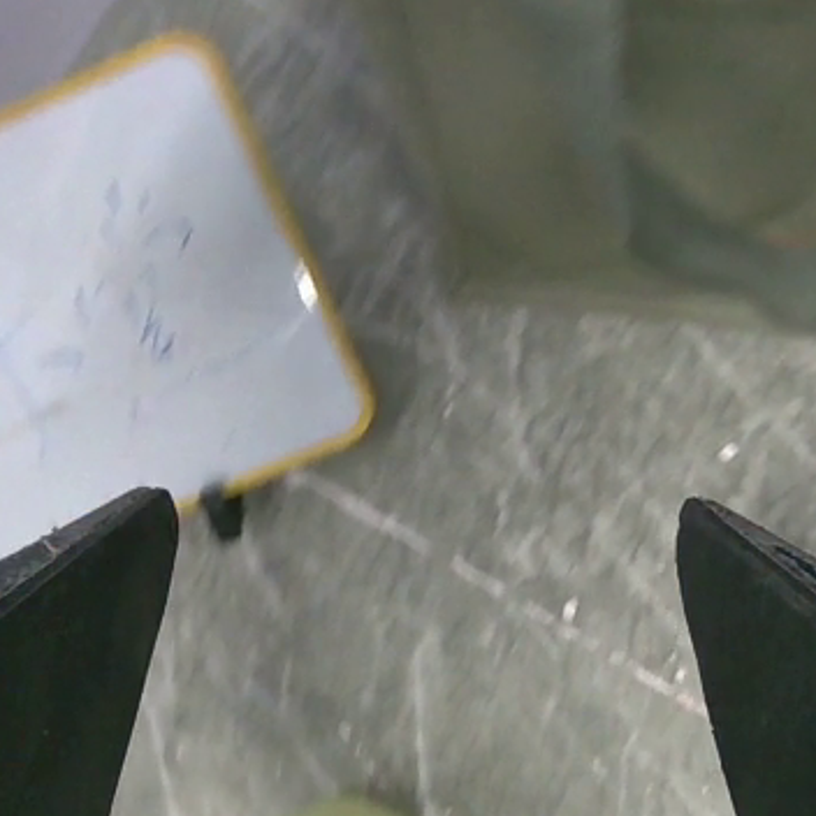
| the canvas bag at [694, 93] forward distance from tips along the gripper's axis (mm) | 157 |
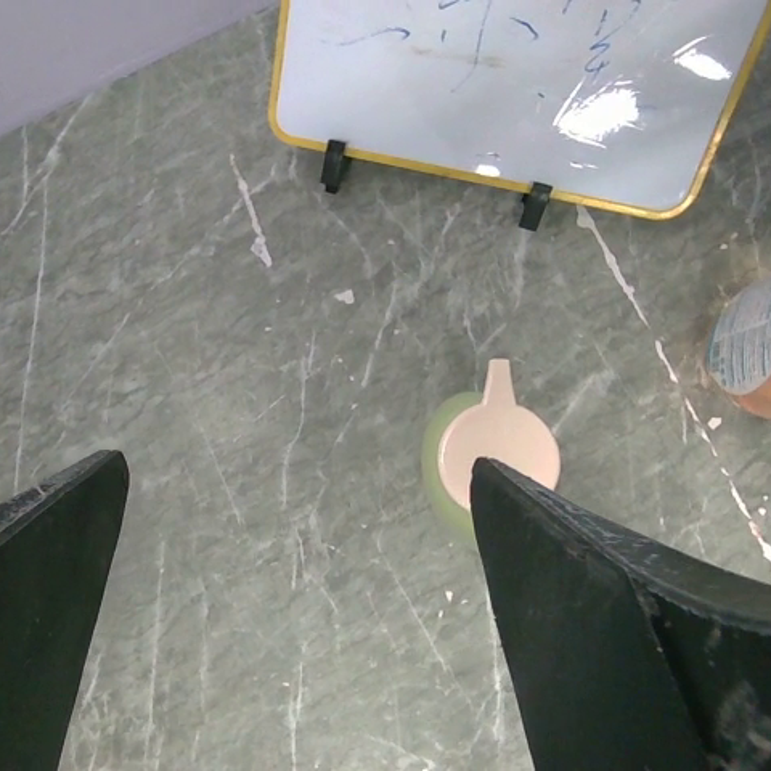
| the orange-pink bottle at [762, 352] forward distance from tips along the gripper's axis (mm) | 144 |
